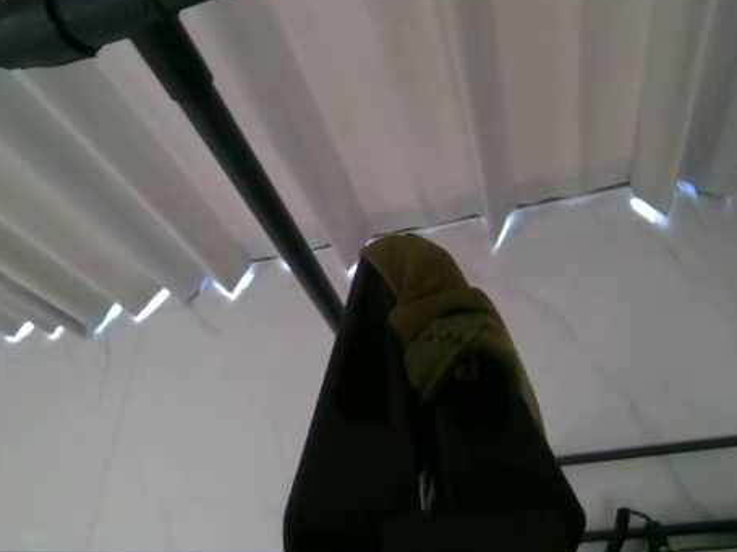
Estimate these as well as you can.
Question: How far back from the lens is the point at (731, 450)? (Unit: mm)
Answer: 1020 mm.

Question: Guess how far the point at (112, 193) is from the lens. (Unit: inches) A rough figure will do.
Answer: 51 in.

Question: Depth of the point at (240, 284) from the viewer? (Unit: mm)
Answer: 1585 mm.

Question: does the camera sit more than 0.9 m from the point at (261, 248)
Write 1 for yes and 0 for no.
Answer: 1

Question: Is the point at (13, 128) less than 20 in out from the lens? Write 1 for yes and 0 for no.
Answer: 0

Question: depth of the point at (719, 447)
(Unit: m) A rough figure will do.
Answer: 1.03 m.

